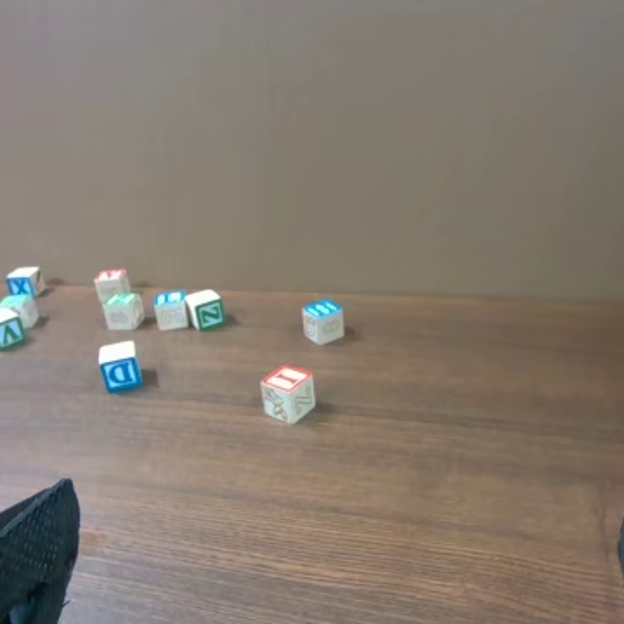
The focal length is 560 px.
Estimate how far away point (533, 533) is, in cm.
31.6
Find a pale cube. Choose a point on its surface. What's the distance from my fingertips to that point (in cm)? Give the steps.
Where the fingertips would meet: pixel (349, 516), depth ≈ 9.5 cm
Pale cube: pixel (288, 383), depth ≈ 41.9 cm
Forward = object depth − fingertip depth = 41.9 − 9.5 = 32.4 cm
Right of the fingertips ≈ -4.6 cm
Down from the fingertips ≈ 2.0 cm
Total distance = √(forward² + right² + down²) = √(32.4² + (-4.6)² + 2.0²) = 32.8 cm
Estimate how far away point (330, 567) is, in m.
0.303
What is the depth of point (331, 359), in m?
0.509
